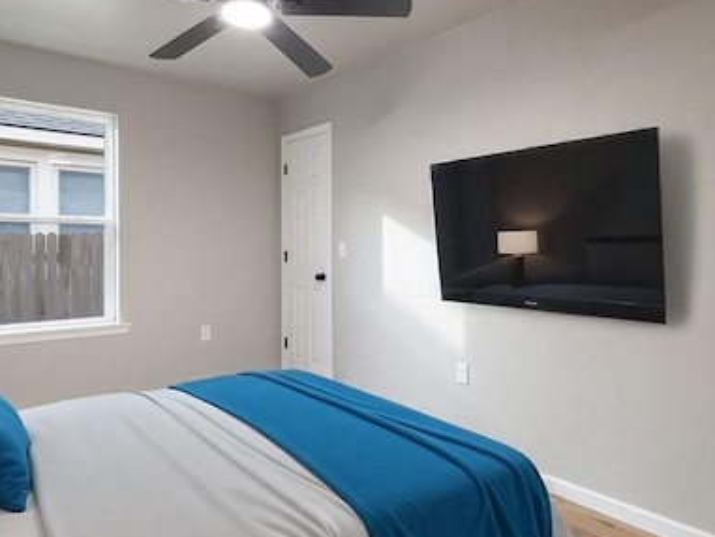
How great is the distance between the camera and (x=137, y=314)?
4261mm

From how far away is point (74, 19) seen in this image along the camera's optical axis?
10.6ft

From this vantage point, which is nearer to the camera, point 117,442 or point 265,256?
point 117,442

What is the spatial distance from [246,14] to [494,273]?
5.88ft

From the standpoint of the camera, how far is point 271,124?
4864 mm

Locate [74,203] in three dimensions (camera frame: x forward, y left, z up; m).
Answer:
(4.53, 2.28, 0.53)

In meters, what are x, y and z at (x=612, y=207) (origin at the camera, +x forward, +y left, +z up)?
(2.41, -1.16, 0.28)

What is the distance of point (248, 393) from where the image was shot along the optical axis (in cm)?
253

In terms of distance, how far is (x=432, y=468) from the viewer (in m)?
1.72

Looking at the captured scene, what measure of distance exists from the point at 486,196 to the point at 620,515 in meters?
1.71

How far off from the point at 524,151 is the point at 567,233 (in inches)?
19.7

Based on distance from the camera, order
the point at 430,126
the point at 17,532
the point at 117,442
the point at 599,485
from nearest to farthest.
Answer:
the point at 17,532 → the point at 117,442 → the point at 599,485 → the point at 430,126

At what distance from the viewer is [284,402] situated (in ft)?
7.79

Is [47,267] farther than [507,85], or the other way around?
[47,267]

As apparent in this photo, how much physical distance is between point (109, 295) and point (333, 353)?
1.74 meters

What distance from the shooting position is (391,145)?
12.3 ft

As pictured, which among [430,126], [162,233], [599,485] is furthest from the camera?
[162,233]

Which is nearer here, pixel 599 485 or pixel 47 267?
pixel 599 485

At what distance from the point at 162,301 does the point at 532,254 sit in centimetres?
290

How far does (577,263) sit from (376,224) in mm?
1650

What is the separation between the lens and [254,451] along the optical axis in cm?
189

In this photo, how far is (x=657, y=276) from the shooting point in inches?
90.2

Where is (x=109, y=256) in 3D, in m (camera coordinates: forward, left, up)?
(4.19, 1.84, 0.10)
